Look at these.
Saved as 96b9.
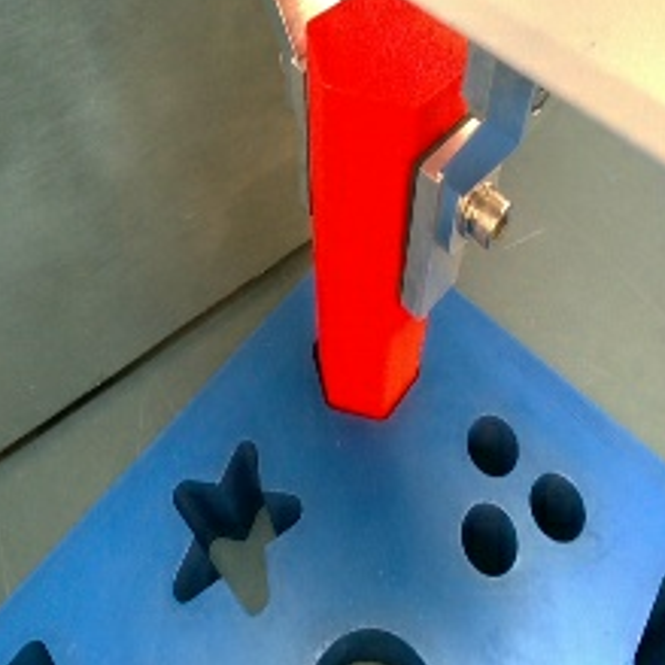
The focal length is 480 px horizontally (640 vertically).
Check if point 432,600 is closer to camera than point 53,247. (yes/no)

yes

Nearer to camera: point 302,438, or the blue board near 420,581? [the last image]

the blue board near 420,581

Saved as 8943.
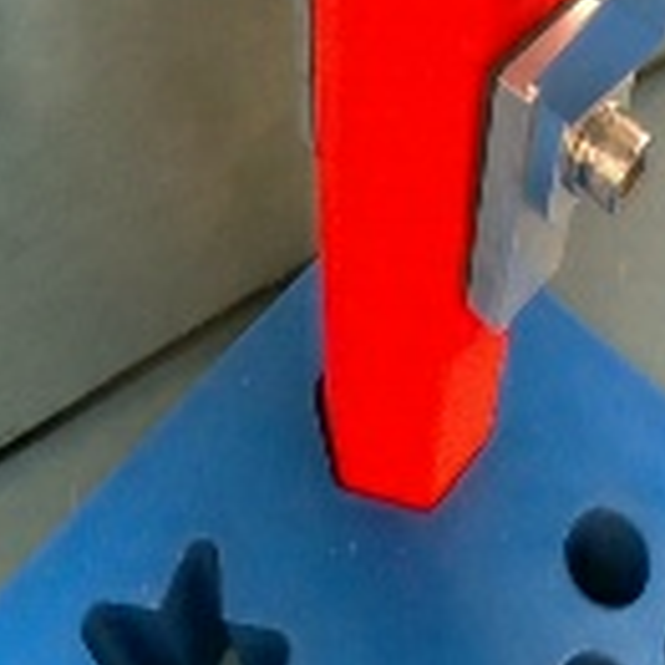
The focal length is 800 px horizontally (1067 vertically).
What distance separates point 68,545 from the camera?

7.2 in

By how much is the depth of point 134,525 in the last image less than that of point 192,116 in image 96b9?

2.5 in

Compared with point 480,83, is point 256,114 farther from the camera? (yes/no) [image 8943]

yes

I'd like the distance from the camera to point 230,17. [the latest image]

10.2 in

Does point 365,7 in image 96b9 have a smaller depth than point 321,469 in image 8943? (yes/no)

yes

